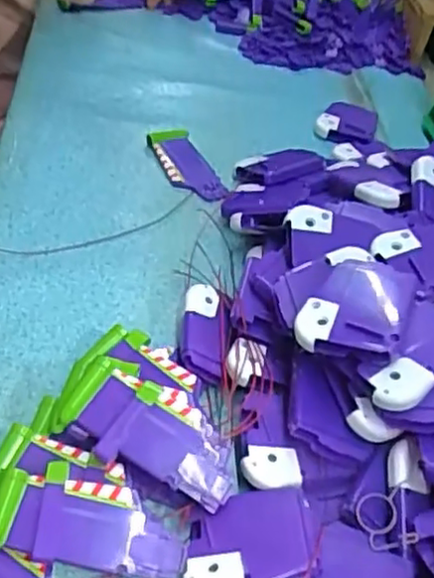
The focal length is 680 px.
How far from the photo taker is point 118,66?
689 millimetres

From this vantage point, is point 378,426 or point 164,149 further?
point 164,149

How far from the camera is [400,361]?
33.7cm

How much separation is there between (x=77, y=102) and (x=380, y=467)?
1.425ft

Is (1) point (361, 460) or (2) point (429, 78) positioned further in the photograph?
(2) point (429, 78)

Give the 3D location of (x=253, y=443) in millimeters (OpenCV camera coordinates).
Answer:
(18, 78, 351)

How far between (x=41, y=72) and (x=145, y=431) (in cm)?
47.1

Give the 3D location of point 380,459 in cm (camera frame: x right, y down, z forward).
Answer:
(8.1, 8.4, 34.8)

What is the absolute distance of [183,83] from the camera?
65.8cm

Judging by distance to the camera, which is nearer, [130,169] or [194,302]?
[194,302]

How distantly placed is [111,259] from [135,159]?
0.406 ft

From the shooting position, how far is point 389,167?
0.52m

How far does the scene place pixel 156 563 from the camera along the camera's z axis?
0.32 m

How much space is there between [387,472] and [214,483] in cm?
8.7

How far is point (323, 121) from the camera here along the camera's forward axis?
59.9 centimetres

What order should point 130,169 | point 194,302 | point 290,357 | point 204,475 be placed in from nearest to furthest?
point 204,475 < point 290,357 < point 194,302 < point 130,169

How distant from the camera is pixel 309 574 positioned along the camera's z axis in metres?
0.31

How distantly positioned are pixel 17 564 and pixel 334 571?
0.15 m

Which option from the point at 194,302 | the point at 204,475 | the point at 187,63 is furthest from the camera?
the point at 187,63

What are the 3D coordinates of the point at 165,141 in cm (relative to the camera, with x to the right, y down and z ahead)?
(-4.4, -12.5, 57.3)

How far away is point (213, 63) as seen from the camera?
70.1 centimetres

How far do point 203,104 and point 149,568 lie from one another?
446 millimetres

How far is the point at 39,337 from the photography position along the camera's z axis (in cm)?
41.3
